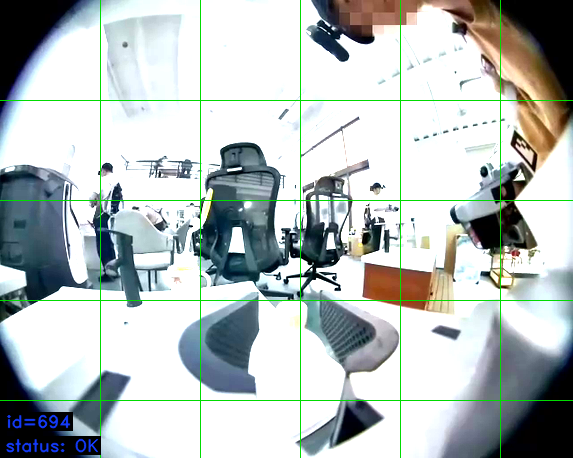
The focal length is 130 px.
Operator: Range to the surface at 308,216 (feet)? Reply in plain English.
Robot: 3.8 feet, roughly.
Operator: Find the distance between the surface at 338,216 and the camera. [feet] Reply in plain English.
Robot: Around 4.1 feet.
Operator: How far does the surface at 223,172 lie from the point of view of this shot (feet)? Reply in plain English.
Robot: The camera is 2.5 feet from the surface at 223,172.
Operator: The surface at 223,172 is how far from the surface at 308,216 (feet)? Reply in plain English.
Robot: About 2.5 feet apart.
